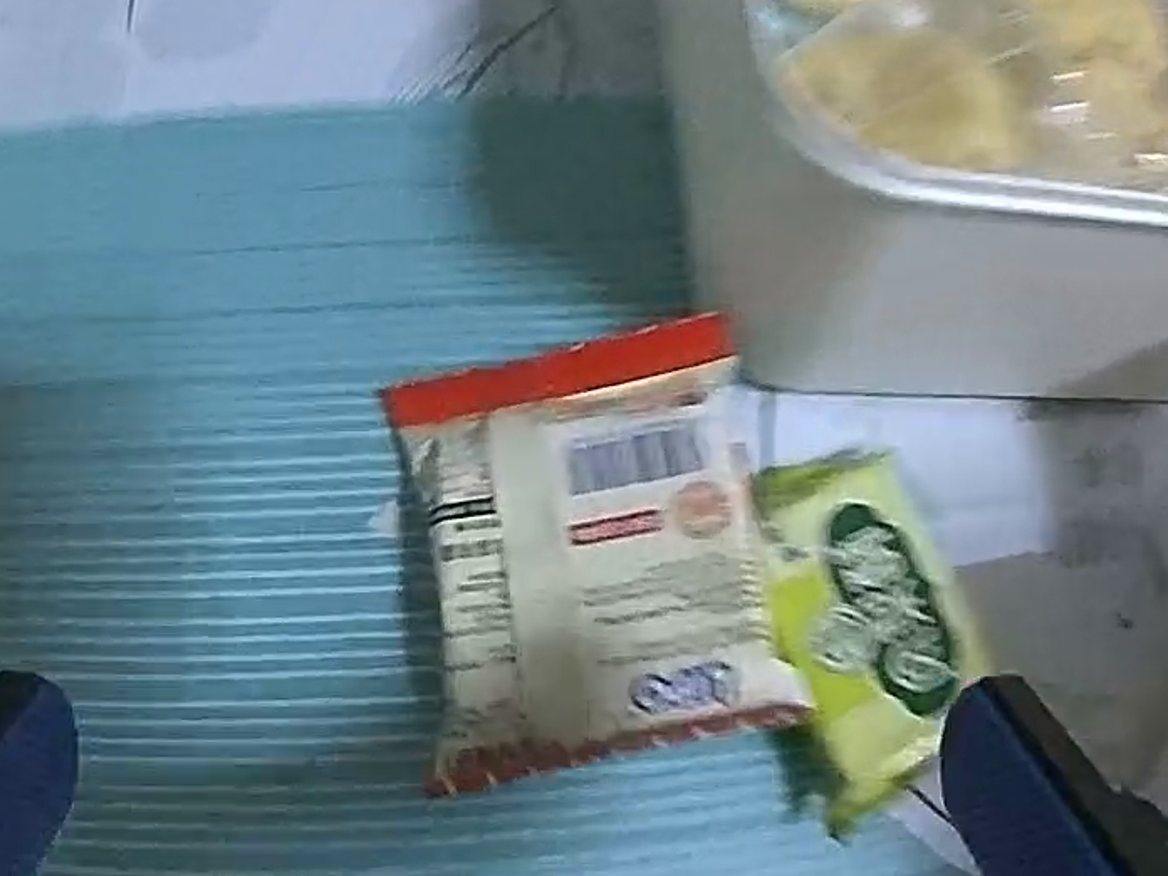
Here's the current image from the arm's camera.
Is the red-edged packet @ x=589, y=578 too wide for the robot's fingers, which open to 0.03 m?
yes

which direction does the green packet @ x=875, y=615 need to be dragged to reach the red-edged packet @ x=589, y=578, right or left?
left

